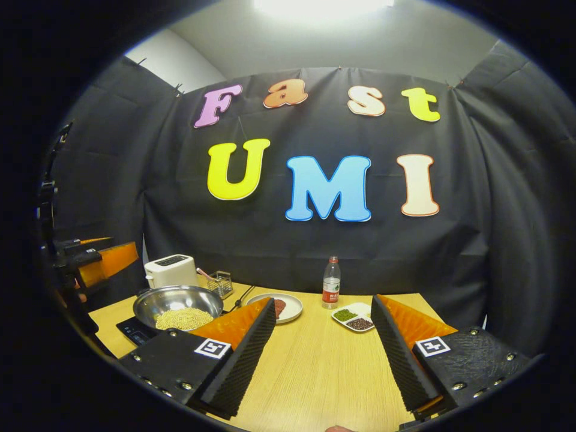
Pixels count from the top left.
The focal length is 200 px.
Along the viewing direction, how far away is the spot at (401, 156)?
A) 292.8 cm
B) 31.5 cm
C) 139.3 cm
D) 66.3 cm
D
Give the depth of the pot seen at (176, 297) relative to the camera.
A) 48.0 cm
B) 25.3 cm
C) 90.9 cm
A
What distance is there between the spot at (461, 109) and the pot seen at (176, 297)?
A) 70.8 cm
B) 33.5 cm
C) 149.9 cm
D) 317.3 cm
C
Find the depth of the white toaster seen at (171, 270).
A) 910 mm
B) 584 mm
B
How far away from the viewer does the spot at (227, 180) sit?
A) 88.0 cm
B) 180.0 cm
A
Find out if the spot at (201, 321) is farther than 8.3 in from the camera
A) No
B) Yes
B
